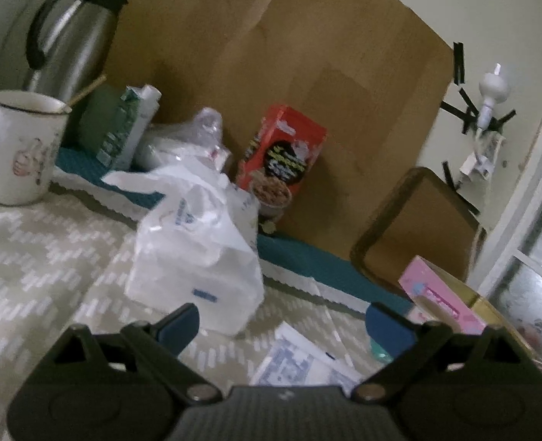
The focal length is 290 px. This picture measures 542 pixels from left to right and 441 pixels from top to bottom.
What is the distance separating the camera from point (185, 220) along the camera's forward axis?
0.557ft

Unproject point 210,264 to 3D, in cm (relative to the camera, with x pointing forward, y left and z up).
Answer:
(16.6, 3.6, -2.6)

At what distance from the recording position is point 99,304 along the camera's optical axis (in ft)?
0.480

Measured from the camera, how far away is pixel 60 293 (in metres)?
0.131

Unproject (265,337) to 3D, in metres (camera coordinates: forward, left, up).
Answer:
(0.203, 0.005, -0.088)

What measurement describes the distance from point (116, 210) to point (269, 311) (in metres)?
0.179

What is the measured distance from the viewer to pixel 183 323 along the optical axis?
11.1 centimetres

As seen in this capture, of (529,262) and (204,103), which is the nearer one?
(204,103)

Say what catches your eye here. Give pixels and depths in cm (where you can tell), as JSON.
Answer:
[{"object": "flat white-and-blue pack", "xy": [302, 364]}, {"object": "soft white tissue pack", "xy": [195, 251], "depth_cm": 16.3}]

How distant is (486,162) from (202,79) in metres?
0.601

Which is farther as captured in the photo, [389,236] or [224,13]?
[389,236]

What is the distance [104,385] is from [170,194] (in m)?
0.128

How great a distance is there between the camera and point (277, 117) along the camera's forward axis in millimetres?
377

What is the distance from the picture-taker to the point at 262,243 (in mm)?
383

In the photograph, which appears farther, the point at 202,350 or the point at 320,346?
the point at 320,346

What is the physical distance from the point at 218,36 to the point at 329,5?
0.207 meters

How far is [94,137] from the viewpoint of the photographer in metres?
0.357

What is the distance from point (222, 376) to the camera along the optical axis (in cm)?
15.0
